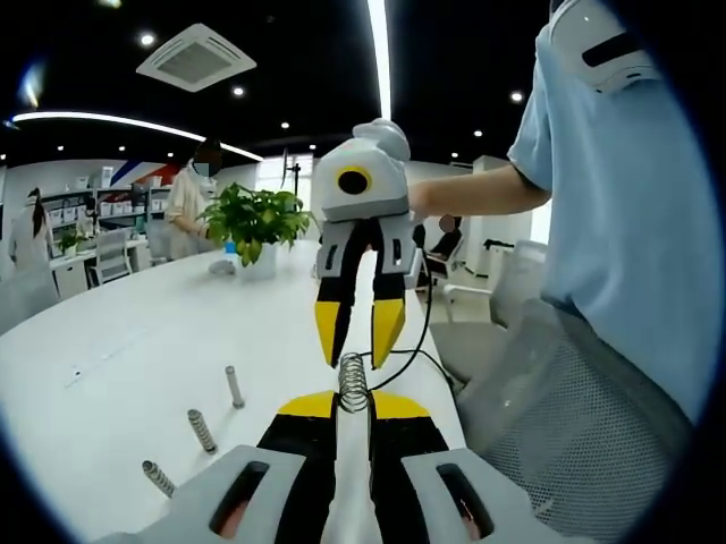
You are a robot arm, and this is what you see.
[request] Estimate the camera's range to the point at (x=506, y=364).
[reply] Somewhere near 23.1 centimeters.
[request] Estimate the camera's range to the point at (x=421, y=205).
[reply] Somewhere near 26.7 centimeters.
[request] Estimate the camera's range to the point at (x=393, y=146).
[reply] Somewhere near 17.4 centimeters.
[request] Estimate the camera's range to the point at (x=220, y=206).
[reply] Somewhere near 64.7 centimeters.
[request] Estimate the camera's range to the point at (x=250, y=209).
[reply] Somewhere near 63.1 centimeters.
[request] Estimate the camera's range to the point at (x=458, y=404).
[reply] Somewhere near 26.8 centimeters.
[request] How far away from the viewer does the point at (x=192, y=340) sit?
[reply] 36.4 centimeters or so.
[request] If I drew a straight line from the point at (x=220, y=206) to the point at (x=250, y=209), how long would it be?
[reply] Roughly 12.3 centimeters in a straight line.
